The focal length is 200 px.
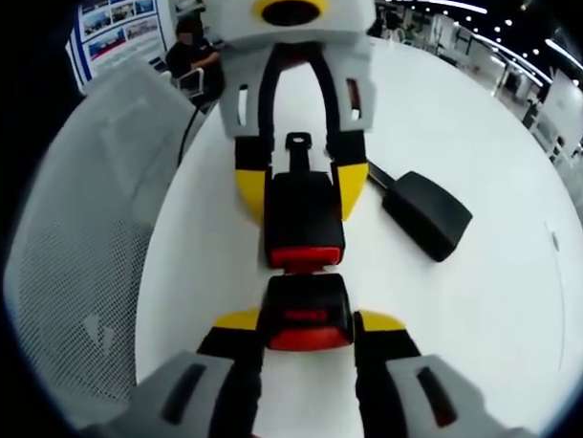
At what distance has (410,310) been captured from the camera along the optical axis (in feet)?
0.384

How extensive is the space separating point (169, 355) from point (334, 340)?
12.2 cm

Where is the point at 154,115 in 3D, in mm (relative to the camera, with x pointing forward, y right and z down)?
(198, -184, -139)

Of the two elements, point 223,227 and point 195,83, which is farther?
point 195,83

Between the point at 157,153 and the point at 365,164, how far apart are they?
246 mm

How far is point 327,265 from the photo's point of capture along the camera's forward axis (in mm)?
128

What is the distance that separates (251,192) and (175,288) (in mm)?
98

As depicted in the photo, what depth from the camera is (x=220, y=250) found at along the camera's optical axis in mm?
151

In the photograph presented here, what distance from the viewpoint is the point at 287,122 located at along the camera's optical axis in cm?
23.6

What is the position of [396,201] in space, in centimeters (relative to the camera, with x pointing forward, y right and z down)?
(14.5, 8.3, -1.4)

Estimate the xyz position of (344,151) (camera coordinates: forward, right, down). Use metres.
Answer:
(0.118, 0.033, -0.042)

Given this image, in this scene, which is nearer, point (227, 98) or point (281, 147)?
point (227, 98)

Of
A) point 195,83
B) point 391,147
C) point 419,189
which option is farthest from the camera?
point 195,83

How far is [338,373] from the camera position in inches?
3.94

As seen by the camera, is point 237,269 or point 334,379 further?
point 237,269

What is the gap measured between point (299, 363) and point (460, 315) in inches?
5.22

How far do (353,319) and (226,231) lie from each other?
4.55 inches

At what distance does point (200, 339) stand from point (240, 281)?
5.5 cm

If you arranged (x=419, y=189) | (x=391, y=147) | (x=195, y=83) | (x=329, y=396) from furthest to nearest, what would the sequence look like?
(x=195, y=83) → (x=391, y=147) → (x=419, y=189) → (x=329, y=396)

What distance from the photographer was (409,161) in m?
0.194

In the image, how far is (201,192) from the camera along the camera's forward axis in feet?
0.600

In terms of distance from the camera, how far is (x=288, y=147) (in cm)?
20.1

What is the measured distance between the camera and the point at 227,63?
91 mm
